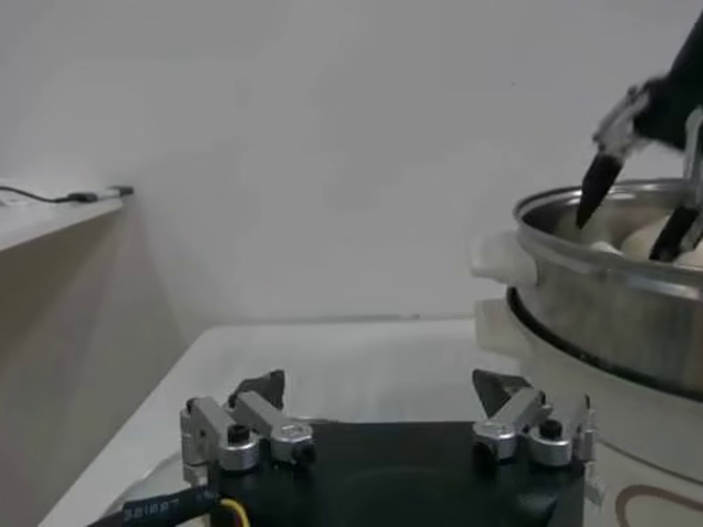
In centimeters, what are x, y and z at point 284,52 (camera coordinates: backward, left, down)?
(-61.2, 8.7, -27.4)

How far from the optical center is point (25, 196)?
647 mm

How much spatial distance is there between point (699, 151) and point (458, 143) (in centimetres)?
35.5

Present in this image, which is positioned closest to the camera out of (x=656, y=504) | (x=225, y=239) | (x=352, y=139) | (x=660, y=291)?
(x=660, y=291)

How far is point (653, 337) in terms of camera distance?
0.819 ft

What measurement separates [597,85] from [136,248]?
2.226 ft

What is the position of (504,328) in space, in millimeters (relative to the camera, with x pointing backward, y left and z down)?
(-361, -118, 50)

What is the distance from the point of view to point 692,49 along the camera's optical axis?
294 mm

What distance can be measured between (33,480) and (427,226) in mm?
870

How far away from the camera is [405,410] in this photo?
49.7 cm

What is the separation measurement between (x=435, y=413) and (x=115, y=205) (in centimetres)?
51.5

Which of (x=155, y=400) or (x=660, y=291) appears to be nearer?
(x=660, y=291)

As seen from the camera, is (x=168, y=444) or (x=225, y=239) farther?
(x=225, y=239)

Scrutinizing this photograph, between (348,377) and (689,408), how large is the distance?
374 millimetres

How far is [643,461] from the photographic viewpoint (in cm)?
27.8

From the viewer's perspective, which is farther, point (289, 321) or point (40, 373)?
point (40, 373)

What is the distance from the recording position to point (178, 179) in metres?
0.678

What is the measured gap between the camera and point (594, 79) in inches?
22.77

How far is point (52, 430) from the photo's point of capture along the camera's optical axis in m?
0.838

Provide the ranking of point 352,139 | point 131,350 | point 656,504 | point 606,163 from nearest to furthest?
point 656,504, point 606,163, point 352,139, point 131,350

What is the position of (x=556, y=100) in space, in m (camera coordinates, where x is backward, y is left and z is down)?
(-0.591, -0.259, -0.205)

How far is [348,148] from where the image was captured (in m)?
0.639

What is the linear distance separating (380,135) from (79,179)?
448 mm
